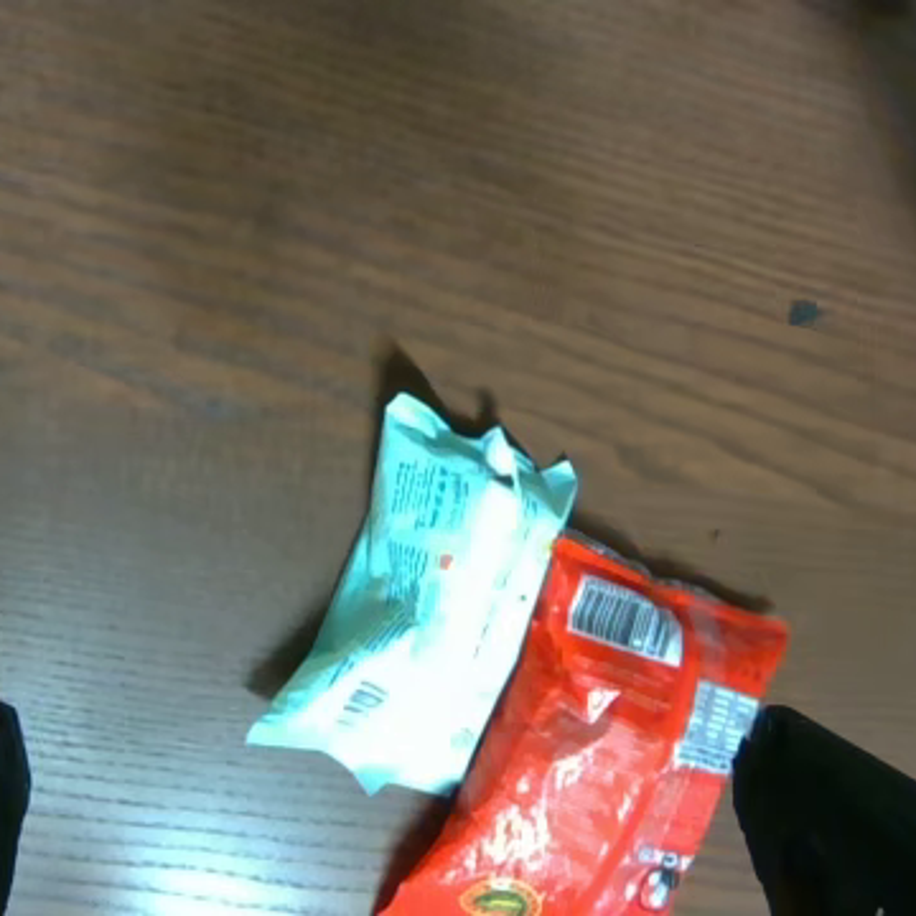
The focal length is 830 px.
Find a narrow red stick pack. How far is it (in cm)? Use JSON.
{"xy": [568, 840], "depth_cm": 28.9}
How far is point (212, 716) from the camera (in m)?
0.29
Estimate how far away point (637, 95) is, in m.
0.32
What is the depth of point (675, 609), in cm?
30.4
